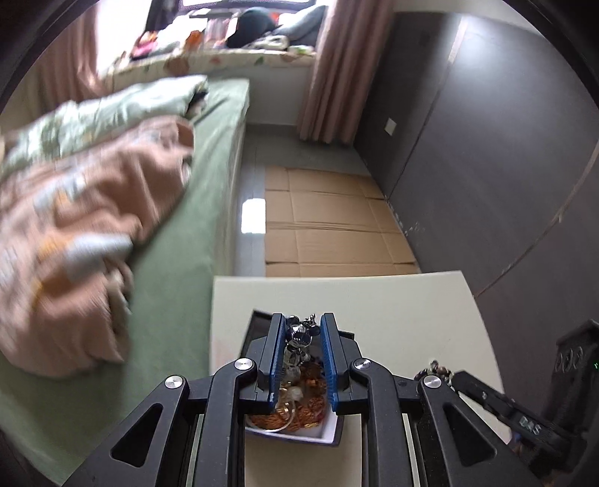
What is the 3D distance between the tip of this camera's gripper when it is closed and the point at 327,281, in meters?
0.185

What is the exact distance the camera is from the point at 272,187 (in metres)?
1.117

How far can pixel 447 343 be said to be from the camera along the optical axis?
279 mm

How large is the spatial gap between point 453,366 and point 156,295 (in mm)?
423

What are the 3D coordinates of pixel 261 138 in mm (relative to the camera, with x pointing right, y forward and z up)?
(-274, 1431, 847)

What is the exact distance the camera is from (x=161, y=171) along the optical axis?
1.041 ft

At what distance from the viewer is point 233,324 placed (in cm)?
25.3

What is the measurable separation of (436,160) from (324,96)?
2.653 feet

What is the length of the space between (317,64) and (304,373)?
4.829ft

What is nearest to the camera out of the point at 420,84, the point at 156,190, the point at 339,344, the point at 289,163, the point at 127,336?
the point at 339,344

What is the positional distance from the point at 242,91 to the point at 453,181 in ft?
3.316

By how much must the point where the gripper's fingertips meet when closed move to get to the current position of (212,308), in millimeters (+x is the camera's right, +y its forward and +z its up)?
(-107, 129, -23)

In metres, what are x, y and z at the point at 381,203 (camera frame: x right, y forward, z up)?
(0.442, 1.188, 0.311)

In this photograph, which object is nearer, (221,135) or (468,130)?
(221,135)

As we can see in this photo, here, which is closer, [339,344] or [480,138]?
[339,344]

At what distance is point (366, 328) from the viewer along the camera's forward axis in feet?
0.918

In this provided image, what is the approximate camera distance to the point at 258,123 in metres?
1.400

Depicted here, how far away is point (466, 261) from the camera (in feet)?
2.231

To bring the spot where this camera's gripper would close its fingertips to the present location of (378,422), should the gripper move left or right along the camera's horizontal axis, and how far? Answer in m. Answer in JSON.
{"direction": "right", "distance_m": 0.021}

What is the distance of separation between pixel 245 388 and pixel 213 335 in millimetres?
195

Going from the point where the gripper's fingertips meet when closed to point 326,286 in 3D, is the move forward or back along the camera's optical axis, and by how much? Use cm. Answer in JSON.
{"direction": "forward", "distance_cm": 17.7}

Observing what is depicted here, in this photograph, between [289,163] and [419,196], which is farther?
[289,163]

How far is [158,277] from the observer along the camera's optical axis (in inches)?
10.46

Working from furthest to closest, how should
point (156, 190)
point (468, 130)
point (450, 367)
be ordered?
point (468, 130) > point (156, 190) > point (450, 367)

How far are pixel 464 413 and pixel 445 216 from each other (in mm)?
933

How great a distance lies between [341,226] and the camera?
101.9 cm

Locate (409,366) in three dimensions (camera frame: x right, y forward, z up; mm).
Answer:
(142, 255, -138)
